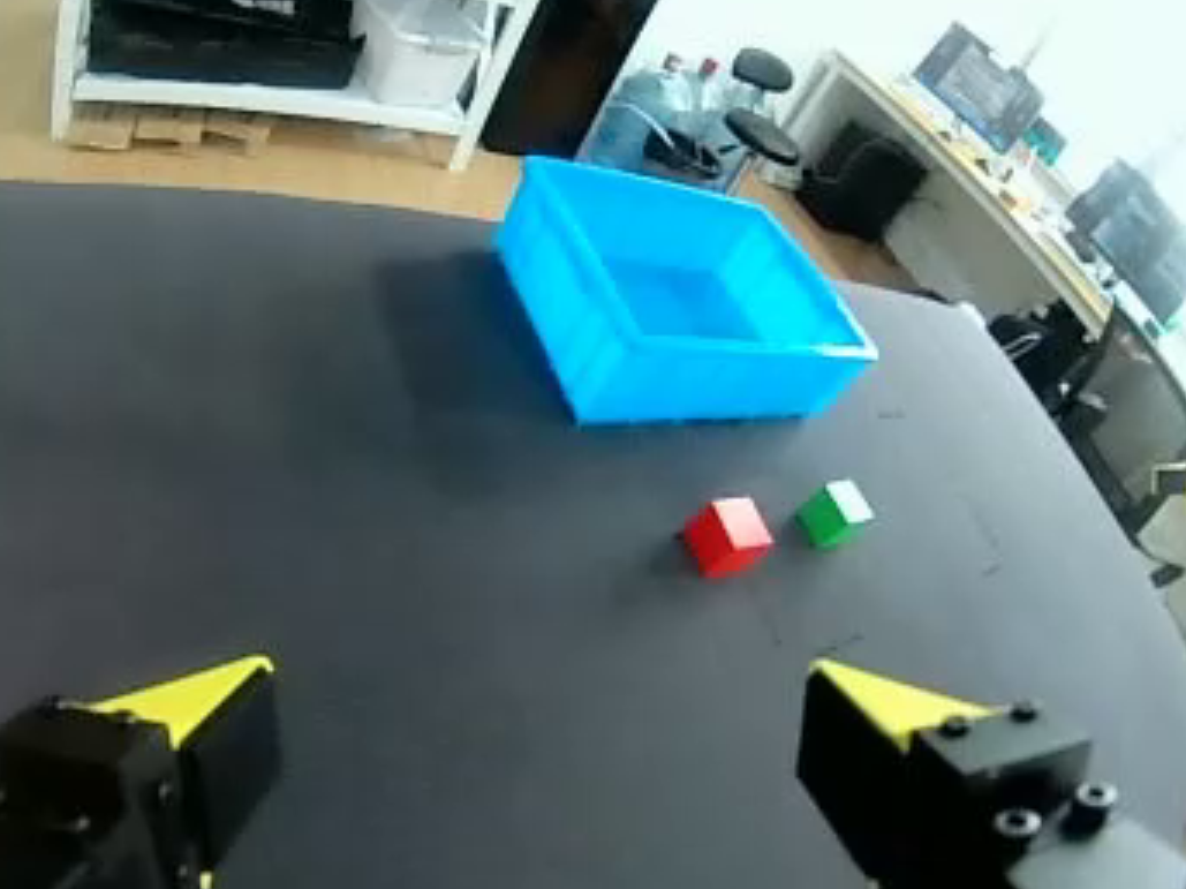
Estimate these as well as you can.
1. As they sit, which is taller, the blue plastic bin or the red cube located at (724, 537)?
the blue plastic bin
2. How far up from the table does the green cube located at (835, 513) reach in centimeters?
about 2.9 centimeters
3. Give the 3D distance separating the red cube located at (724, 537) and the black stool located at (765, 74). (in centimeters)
about 239.3 centimeters
